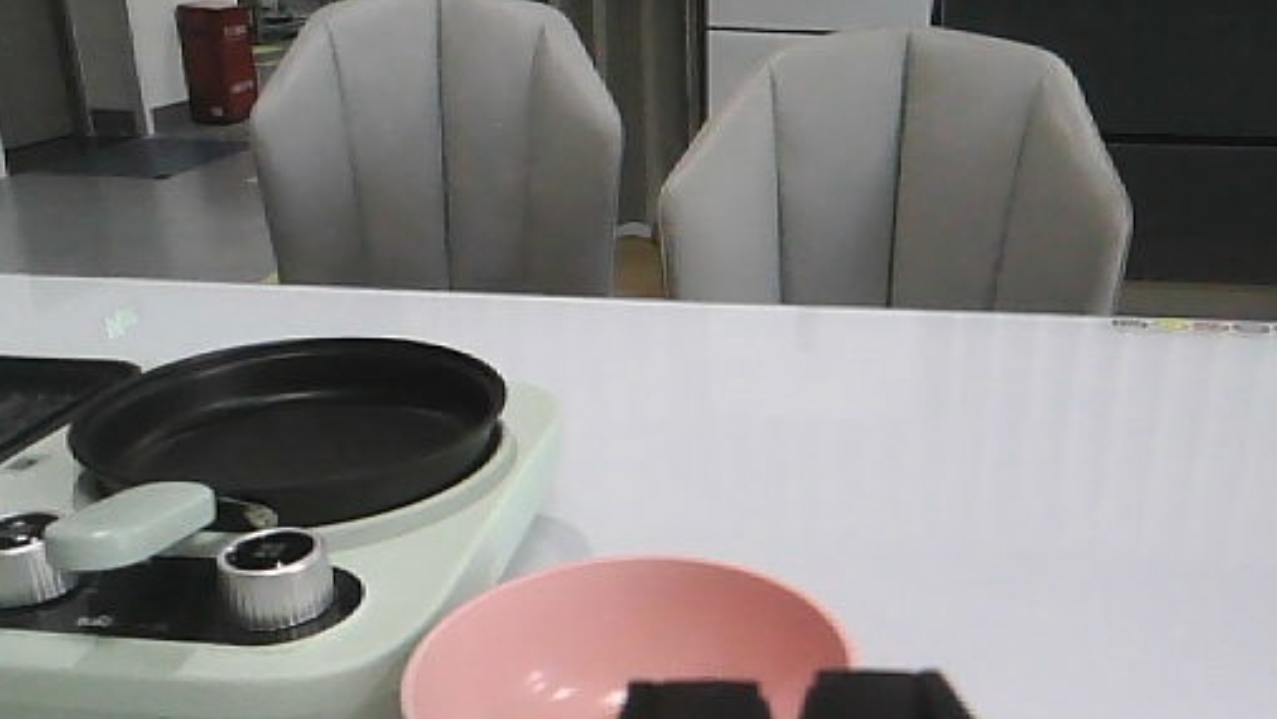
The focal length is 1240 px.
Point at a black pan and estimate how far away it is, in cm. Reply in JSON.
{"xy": [314, 427], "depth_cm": 54.1}
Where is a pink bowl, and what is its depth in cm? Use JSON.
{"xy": [538, 659], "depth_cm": 40.9}
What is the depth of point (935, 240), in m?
1.330
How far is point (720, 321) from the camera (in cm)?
87.7
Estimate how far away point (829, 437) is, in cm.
68.7
